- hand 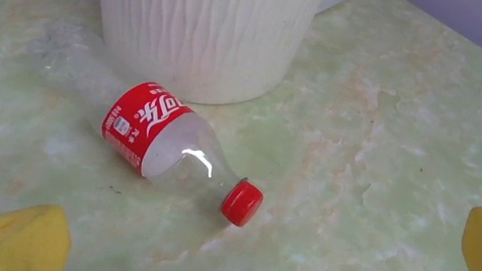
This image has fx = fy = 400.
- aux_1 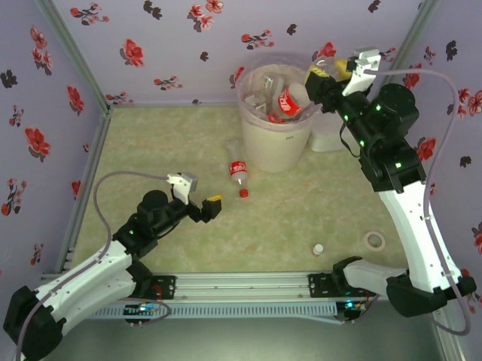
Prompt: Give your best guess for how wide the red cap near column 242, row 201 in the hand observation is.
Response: 2.9cm

